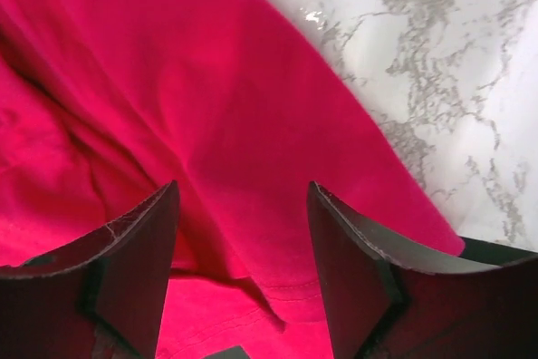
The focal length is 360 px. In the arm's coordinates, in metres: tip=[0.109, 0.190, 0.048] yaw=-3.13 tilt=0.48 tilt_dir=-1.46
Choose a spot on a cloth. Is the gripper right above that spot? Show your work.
Cloth: pixel (124, 69)
Where the gripper would land: (244, 170)
Gap right in the image ≈ -0.051 m
Gap up in the image ≈ 0.047 m
Image right, in the arm's axes = (cos(yaw), sin(yaw)) = (cos(-3.13), sin(-3.13)) = (-1.000, -0.012)
Image up, in the arm's axes = (-sin(yaw), cos(yaw)) = (0.012, -1.000)
Move = gap right × image right + gap up × image up = -0.051 × (-1.000, -0.012) + 0.047 × (0.012, -1.000) = (0.052, -0.046) m
Target = tip + move = (0.109, 0.190) + (0.052, -0.046) = (0.161, 0.144) m
Distance to move = √(0.052² + (-0.046)²) = 0.069 m
Lined up (within 0.02 m)? 0.069 ≥ 0.02, so no
